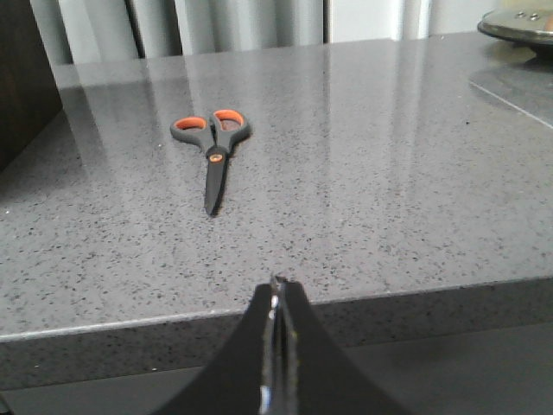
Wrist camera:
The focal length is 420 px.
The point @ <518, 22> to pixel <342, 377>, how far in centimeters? 66 cm.
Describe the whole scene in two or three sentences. A pair of scissors with grey and orange handles lies on a speckled grey stone-like surface, with its dark blades pointing toward the camera. Dark gripper fingers show at the bottom edge, and pale upright panels stand behind the surface.
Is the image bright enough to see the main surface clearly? Yes, it's well lit
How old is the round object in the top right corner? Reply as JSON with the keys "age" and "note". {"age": null, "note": "The age can't be told from the photo."}
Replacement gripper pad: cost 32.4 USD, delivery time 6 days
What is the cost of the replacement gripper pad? 32.4 USD
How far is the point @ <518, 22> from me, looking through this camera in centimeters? 58 cm.
